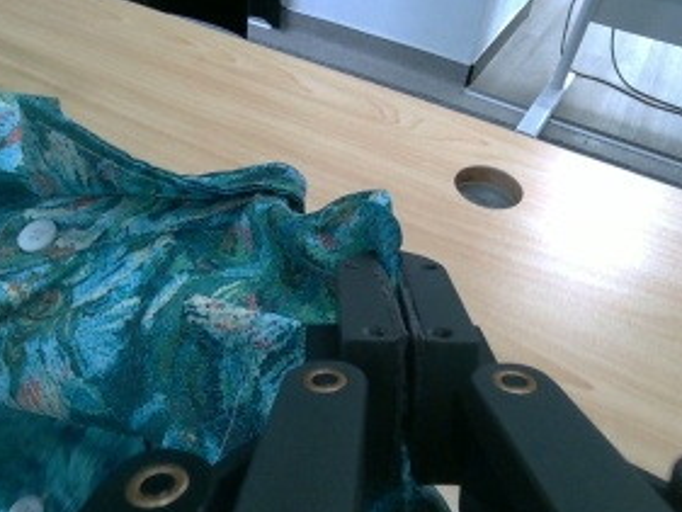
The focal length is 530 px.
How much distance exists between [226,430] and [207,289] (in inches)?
1.64

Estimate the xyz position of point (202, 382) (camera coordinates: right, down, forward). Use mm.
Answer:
(-34, 31, 130)

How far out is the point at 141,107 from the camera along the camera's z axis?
41.7 cm

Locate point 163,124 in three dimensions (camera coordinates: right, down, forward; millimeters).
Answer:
(-135, -100, 403)

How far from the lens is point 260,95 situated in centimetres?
44.5

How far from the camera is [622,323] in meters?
0.302

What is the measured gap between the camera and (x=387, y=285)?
9.9 cm

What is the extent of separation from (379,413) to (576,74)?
2095 millimetres

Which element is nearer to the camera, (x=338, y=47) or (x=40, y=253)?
(x=40, y=253)

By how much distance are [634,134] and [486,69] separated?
1.743 ft

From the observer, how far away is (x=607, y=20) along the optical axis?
1.570 meters

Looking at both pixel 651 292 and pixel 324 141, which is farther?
pixel 324 141

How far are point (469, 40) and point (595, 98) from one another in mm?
483

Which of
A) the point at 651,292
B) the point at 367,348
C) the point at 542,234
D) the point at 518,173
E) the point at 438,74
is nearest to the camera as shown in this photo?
the point at 367,348

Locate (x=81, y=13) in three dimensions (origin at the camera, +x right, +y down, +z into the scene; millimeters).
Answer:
(-259, -242, 527)

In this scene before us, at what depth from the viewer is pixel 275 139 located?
40.2cm

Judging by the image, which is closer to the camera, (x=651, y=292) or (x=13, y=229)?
(x=13, y=229)

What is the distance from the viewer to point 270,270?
147mm

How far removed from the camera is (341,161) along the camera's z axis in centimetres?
38.9

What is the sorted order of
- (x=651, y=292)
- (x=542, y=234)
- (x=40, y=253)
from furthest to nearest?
(x=542, y=234) > (x=651, y=292) > (x=40, y=253)

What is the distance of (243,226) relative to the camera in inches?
6.40

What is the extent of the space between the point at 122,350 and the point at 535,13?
98.92 inches

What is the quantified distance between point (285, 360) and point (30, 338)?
9.3 centimetres
